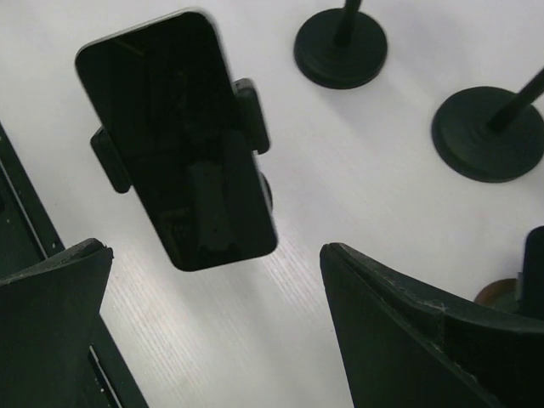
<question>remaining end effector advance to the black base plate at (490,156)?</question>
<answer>around 0.199 meters</answer>
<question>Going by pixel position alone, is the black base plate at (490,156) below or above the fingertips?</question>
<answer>above</answer>
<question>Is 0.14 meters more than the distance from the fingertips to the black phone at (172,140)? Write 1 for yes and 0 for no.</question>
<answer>1</answer>
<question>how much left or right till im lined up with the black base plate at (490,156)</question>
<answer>0.284 meters right</answer>
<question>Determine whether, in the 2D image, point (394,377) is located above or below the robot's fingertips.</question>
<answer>below</answer>
